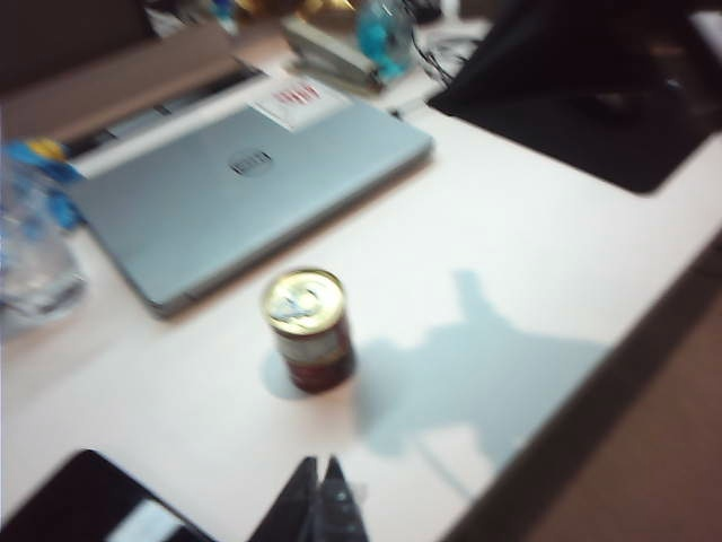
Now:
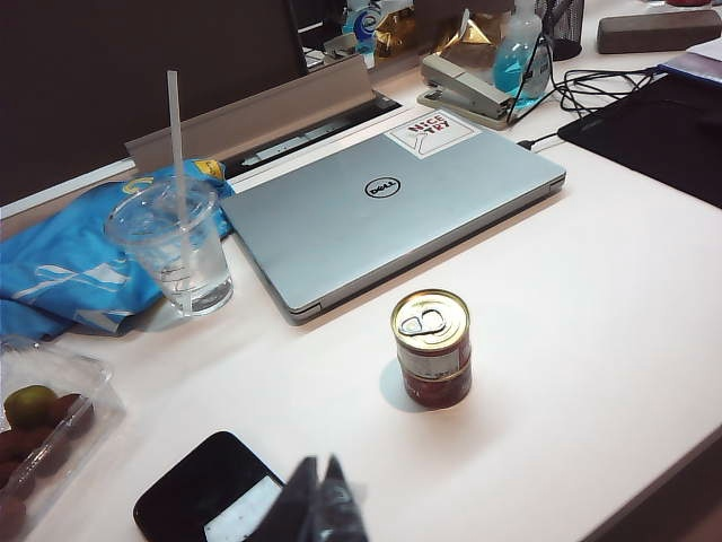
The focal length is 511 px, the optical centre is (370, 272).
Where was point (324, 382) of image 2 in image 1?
[199, 379]
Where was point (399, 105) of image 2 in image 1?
[263, 72]
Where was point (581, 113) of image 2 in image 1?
[446, 80]
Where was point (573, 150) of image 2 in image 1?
[441, 118]
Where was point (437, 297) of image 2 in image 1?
[311, 277]
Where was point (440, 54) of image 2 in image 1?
[303, 20]
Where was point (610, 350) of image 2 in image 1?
[482, 313]
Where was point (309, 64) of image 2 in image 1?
[158, 28]
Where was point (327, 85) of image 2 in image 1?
[183, 52]
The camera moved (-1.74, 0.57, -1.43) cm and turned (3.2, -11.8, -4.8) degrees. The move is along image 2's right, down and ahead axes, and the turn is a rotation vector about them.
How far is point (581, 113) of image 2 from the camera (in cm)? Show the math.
Match in image 1: (446, 80)
Lens distortion: small
Without the rotation = (446, 80) rotated by (-3.2, 11.8, 4.8) degrees = (572, 114)
Parallax in x = 572 - 581 = -9 px, too small to triangulate
Depth by eye ≈ 66.0 cm
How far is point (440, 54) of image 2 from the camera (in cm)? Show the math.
Match in image 1: (303, 20)
Lens distortion: small
Without the rotation = (303, 20) rotated by (-3.2, 11.8, 4.8) degrees = (429, 55)
Parallax in x = 429 - 440 = -11 px
Pixels from centre = 429 - 370 = 59 px
Depth = (focal length * move right - pixels from centre * move ahead) / parallax = (511 * (-1.74) - 59 * (-1.43)) / (-11) = (-889.14 - (-84.37)) / (-11) = -804.77 / (-11) = 73.2 cm
